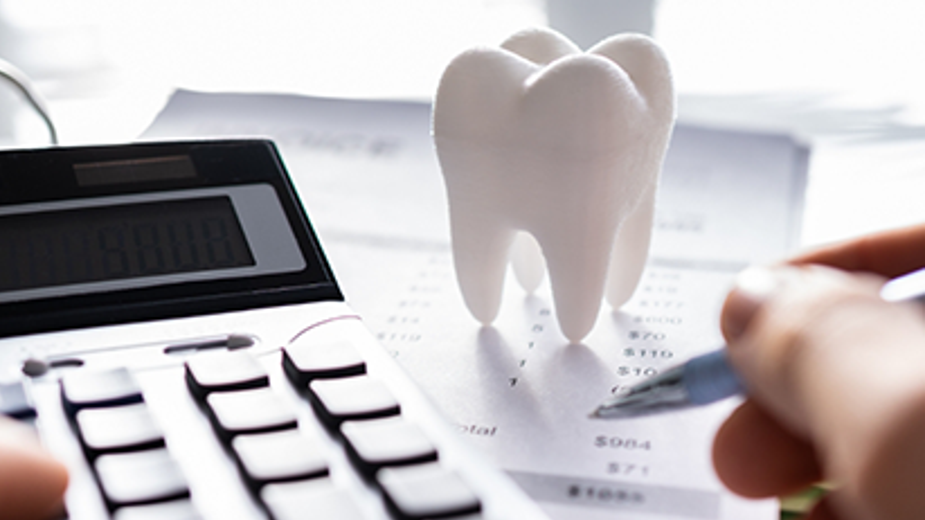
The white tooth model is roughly 3.9cm across.
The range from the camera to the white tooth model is 29.3cm.
